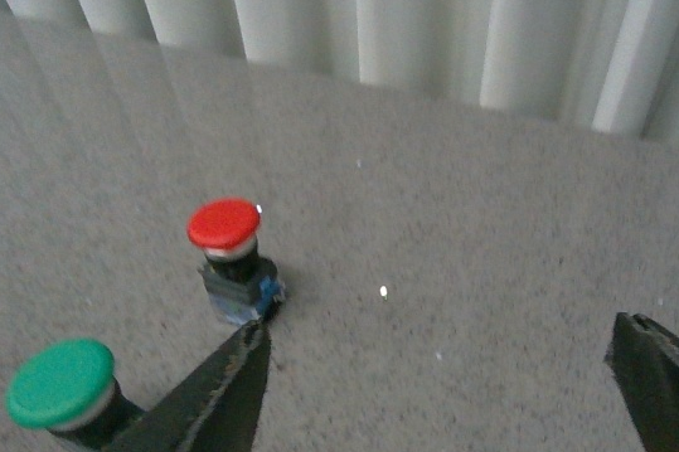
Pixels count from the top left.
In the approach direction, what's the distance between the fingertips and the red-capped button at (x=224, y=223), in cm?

15.2 cm

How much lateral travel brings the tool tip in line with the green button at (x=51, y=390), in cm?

left 13.8 cm

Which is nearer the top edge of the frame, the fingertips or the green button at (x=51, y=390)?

the fingertips

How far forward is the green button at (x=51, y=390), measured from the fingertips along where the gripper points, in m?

0.058 m

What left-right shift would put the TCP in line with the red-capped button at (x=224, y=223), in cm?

left 9.2 cm

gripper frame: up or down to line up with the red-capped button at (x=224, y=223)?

down

